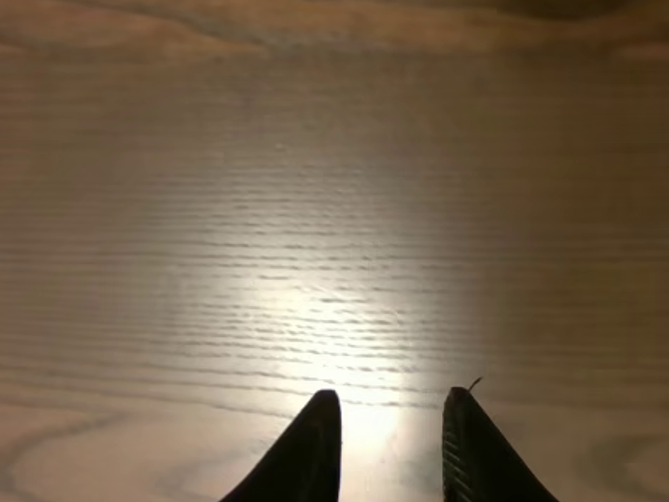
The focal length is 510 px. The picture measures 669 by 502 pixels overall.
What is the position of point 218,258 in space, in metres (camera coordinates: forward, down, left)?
(0.240, 0.003, 0.052)

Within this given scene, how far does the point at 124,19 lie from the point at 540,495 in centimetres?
22.3

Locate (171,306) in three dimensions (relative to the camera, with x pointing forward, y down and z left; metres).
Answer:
(0.252, 0.027, 0.077)

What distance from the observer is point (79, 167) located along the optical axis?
9.22 inches

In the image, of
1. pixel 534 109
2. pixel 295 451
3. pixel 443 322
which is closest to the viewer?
pixel 295 451

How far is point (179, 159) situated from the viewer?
8.91 inches

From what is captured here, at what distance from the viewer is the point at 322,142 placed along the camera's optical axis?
0.703ft

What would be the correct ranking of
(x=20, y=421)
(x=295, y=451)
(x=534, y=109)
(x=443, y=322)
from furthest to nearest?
(x=20, y=421)
(x=443, y=322)
(x=534, y=109)
(x=295, y=451)

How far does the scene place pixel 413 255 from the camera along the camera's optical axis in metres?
0.225

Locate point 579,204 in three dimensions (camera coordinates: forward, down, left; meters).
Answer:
(0.207, -0.020, -0.106)

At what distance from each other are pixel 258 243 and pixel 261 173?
0.106 ft

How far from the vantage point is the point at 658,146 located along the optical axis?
7.63 inches

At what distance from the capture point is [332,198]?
22.2 centimetres

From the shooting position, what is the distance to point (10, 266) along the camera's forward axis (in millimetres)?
257

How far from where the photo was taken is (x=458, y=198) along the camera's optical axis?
0.214 meters

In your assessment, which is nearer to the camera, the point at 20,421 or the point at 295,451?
the point at 295,451

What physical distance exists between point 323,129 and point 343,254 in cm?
5.6

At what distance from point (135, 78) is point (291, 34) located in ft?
0.223

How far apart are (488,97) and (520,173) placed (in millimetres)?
35

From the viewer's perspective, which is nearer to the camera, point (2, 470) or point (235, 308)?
point (235, 308)

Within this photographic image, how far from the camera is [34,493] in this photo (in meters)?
0.306

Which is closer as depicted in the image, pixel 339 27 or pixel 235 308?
pixel 339 27

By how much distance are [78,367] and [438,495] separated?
0.653 feet
